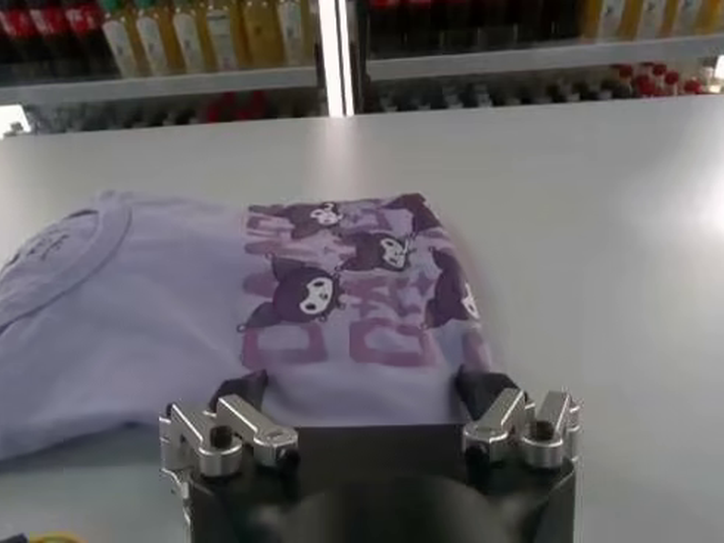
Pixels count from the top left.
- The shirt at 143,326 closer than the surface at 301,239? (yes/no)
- yes
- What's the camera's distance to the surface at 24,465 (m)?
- approx. 0.217 m
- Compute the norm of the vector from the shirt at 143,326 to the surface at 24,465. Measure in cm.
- approx. 7.9 cm
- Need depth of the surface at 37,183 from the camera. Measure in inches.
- approx. 18.0 in
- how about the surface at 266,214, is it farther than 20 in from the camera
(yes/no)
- no
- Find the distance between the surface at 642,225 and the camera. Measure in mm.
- approx. 339 mm
